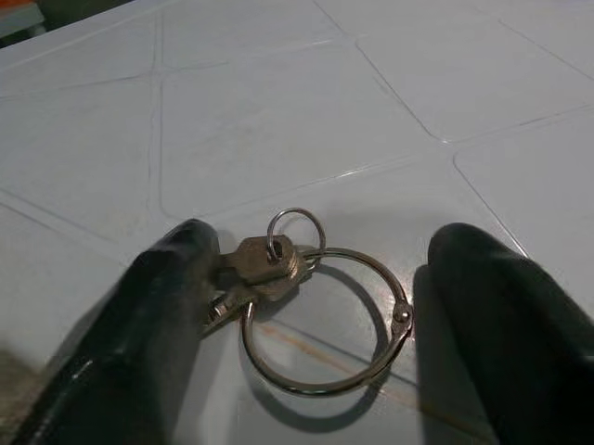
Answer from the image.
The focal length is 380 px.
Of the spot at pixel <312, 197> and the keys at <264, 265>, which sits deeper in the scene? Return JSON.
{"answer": "spot at pixel <312, 197>"}
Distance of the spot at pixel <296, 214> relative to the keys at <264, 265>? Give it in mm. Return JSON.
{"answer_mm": 30}
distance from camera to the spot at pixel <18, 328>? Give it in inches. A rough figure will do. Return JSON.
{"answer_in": 4}
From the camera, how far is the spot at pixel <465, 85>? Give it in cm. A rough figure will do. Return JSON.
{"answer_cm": 19}
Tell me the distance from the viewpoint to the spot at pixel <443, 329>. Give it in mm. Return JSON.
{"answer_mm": 96}
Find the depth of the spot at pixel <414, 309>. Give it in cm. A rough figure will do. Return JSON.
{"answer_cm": 10}
